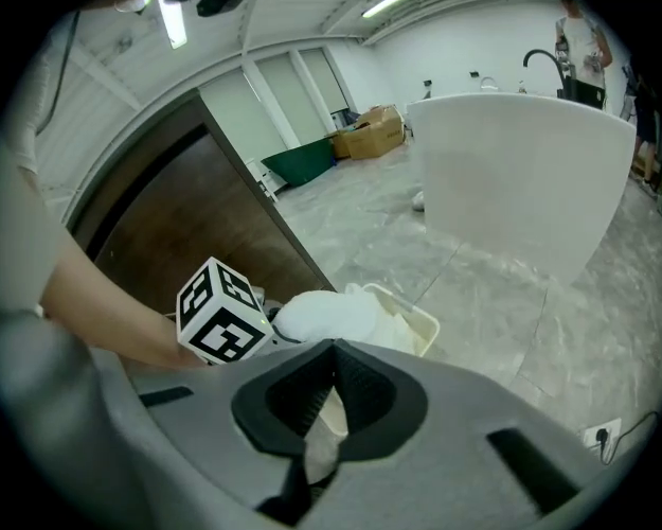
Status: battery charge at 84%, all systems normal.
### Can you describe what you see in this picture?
A fisheye view over a gripper shows an arm beside a cube with black-and-white markers, a pale bin holding white material, a dark brown panel, and a room with a grey tiled floor, cardboard boxes and a person in the background.

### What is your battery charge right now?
It's at 84%.

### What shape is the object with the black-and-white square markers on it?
It is a cube.

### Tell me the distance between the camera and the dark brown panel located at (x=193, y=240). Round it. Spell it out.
twenty-six centimetres

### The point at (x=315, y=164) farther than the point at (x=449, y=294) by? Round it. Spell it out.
one hundred ninety centimetres

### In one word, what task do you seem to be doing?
Tidying

